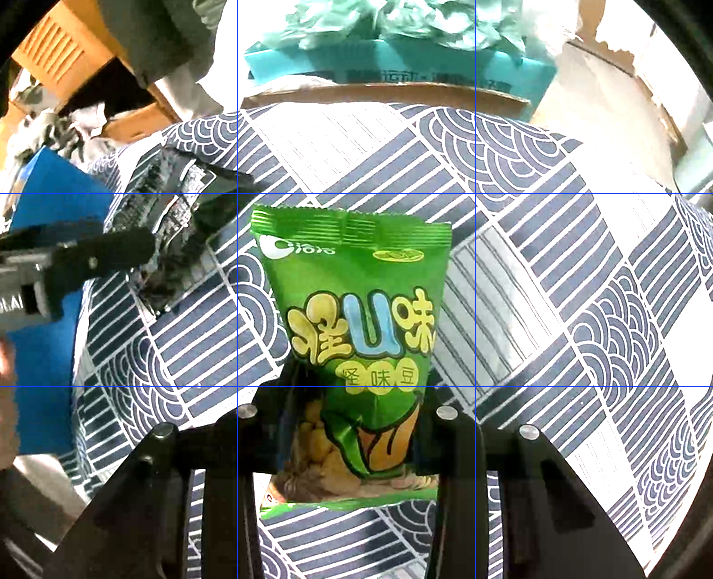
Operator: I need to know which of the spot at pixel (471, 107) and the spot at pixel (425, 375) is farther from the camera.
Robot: spot at pixel (471, 107)
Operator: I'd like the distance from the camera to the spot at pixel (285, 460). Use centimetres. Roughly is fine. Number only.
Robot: 7
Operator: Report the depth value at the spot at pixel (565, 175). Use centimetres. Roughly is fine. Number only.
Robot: 12
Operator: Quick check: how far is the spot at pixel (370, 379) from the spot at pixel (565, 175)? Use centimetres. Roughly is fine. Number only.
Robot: 16
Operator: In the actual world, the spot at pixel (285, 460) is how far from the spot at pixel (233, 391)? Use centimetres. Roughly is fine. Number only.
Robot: 9
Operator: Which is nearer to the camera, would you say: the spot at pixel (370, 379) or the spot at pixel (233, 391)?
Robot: spot at pixel (370, 379)
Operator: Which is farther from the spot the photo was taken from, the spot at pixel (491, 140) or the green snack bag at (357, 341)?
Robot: spot at pixel (491, 140)
